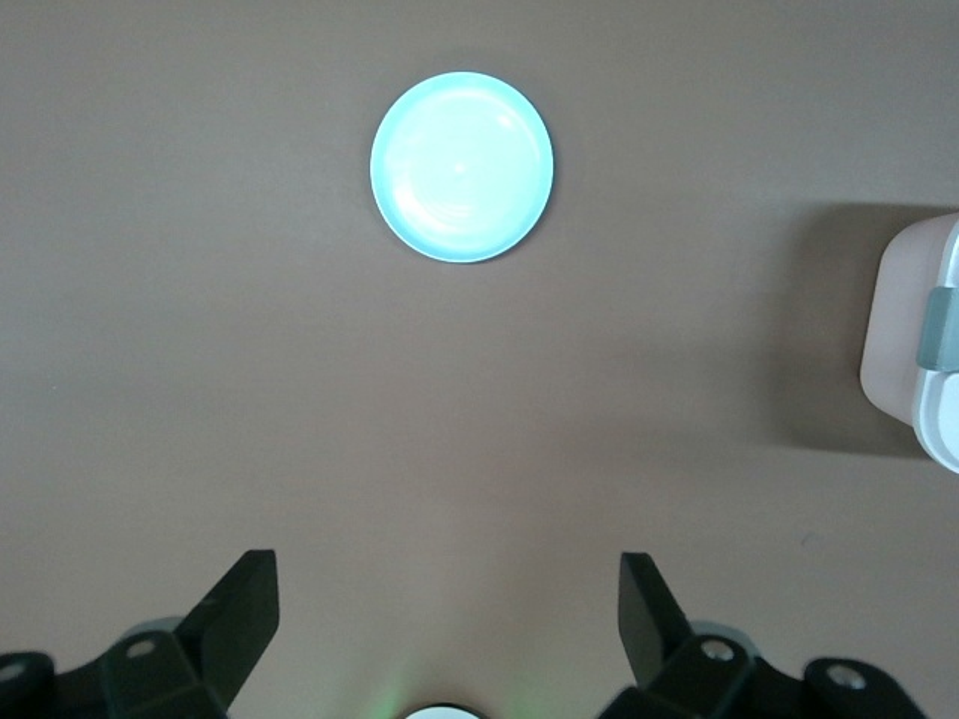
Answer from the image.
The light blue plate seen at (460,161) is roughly 7.3 inches across.
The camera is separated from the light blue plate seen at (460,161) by 23.4 inches.
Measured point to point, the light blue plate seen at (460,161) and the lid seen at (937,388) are 18.4 inches apart.
